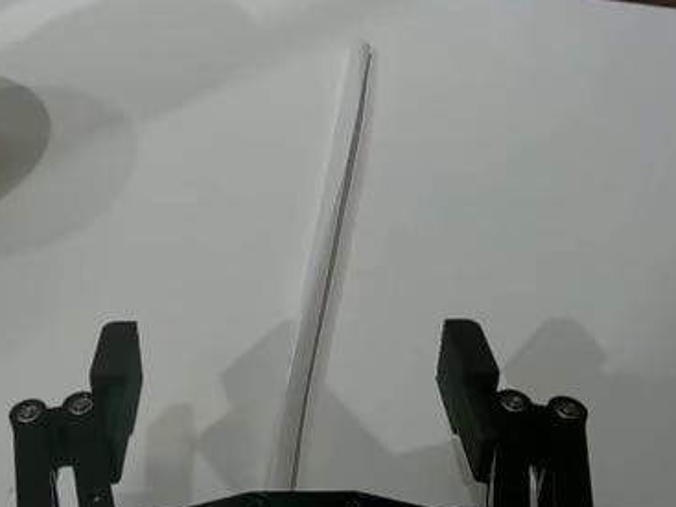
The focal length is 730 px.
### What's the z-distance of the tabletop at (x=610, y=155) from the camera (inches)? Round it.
11

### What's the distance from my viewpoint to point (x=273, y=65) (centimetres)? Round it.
31

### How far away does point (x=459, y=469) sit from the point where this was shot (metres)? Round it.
0.20

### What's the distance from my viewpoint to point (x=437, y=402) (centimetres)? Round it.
21

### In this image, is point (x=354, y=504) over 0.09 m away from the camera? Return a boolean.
True

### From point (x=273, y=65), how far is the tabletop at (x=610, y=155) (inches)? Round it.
5

